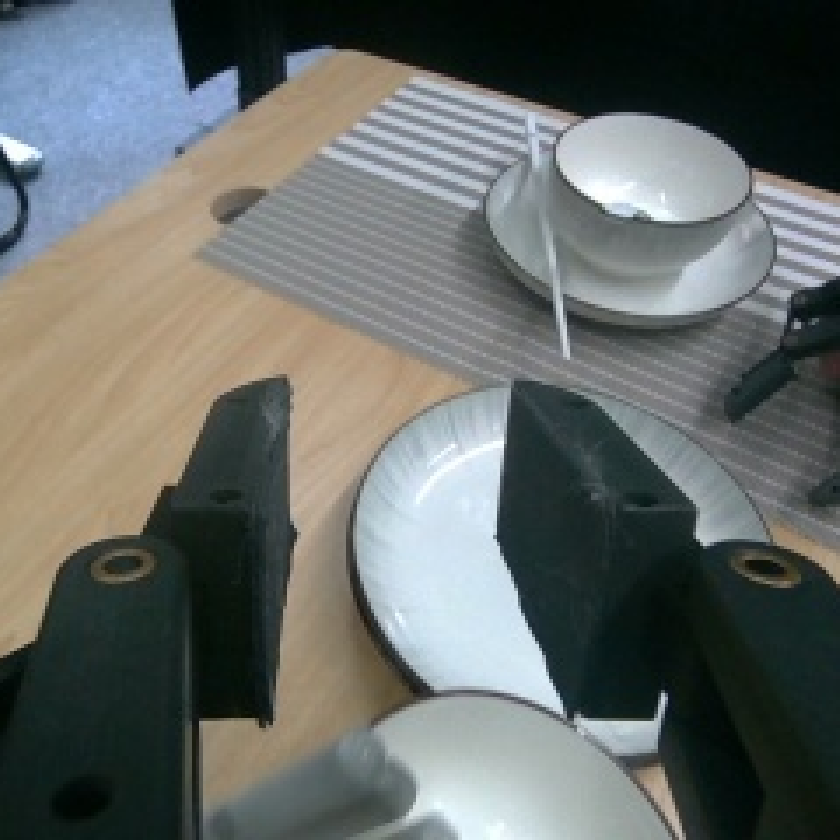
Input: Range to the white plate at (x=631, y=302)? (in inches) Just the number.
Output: 18.2
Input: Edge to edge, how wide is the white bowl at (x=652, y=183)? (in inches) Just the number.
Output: 4.6
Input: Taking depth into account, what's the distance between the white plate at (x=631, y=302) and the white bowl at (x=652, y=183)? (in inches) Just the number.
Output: 3.4
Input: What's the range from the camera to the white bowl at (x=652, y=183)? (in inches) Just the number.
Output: 19.0
